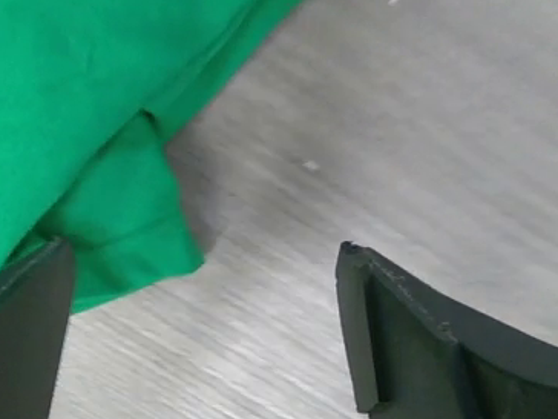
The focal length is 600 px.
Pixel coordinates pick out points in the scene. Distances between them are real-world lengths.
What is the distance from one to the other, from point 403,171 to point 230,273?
0.073m

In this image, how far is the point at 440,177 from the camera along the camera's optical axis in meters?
0.218

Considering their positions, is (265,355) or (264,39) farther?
(265,355)

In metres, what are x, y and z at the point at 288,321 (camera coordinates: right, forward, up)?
(0.003, 0.227, -0.042)

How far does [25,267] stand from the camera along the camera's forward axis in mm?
120

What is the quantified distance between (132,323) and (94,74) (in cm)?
9.9

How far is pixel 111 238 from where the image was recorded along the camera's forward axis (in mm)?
198

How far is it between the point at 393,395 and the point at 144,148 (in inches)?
4.46

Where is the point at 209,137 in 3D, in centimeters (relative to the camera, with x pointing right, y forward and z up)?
(-2.5, 21.4, 2.6)

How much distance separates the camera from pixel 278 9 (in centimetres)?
19.8

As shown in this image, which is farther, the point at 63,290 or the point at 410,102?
the point at 410,102

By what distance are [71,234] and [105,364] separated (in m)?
0.065

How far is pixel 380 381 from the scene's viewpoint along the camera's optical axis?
4.96 inches

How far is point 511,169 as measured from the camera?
0.219m

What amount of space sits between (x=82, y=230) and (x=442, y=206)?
4.95 inches

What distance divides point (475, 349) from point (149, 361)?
0.544 feet

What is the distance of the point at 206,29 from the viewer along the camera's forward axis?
0.183m

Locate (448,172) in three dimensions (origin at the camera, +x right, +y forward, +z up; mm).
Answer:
(59, 218, 13)

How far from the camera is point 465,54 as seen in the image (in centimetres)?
21.1

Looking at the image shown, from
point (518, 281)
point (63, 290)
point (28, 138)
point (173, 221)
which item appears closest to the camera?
point (63, 290)

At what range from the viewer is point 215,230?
0.220 meters

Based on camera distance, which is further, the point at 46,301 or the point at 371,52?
the point at 371,52

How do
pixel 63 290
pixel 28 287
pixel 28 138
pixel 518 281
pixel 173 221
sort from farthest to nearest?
pixel 518 281 > pixel 173 221 > pixel 28 138 > pixel 63 290 > pixel 28 287
